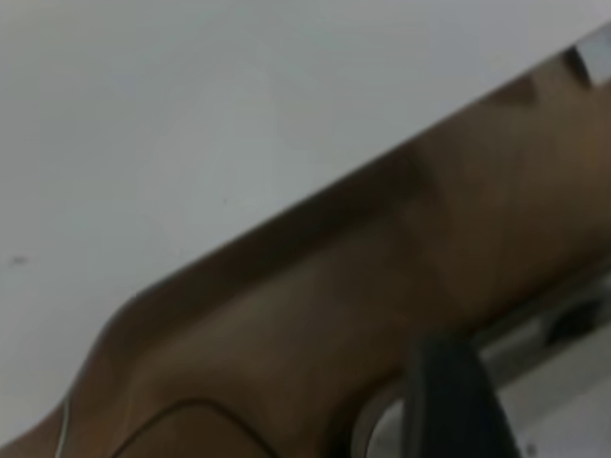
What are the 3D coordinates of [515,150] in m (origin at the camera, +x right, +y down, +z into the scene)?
(0.256, -0.096, 1.167)

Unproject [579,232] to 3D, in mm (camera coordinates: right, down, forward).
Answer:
(330, 3, 1166)

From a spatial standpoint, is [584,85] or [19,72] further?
[584,85]

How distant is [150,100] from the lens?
38.0 centimetres

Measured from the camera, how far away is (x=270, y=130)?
0.381m

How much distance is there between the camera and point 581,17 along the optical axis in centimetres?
39.7

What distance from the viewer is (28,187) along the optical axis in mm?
371

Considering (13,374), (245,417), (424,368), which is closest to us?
(424,368)

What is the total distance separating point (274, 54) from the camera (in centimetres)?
38.5

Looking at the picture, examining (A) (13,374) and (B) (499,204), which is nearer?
(A) (13,374)

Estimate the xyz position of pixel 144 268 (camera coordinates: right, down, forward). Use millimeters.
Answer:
(-64, 16, 371)

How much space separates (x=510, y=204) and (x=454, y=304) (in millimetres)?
141

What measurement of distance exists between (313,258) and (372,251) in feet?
0.238

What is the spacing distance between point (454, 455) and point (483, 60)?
31.5cm

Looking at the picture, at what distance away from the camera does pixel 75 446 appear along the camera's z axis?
1095mm

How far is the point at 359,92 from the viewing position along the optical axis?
38.6cm

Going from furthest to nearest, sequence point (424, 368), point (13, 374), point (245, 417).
1. point (245, 417)
2. point (13, 374)
3. point (424, 368)

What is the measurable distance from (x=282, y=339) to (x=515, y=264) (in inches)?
11.60

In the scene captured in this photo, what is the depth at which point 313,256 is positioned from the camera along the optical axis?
113.4cm

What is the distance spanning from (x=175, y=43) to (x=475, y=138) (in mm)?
823

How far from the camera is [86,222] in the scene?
37.1 centimetres

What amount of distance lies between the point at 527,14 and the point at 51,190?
20.9cm

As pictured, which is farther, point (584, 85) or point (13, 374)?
point (584, 85)
